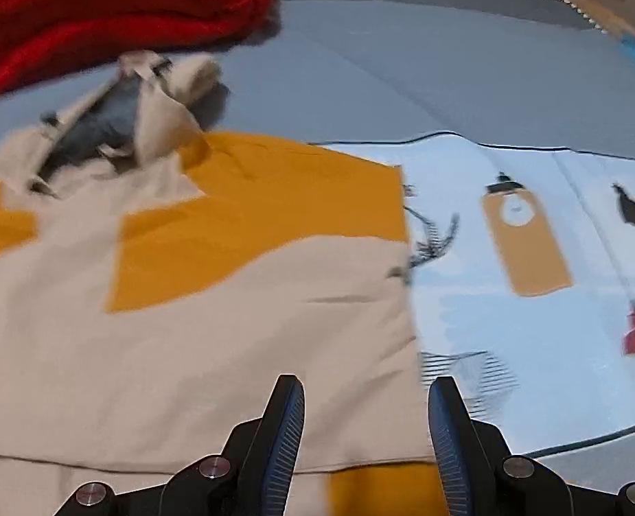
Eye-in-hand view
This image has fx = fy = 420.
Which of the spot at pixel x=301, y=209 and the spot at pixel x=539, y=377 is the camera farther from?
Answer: the spot at pixel x=301, y=209
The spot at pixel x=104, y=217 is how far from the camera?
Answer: 34.1 centimetres
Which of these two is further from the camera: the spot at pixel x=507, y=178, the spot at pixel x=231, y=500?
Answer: the spot at pixel x=507, y=178
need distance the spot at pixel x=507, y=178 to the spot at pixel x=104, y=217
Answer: 37.7 centimetres
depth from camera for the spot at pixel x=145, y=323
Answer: 28.1 centimetres
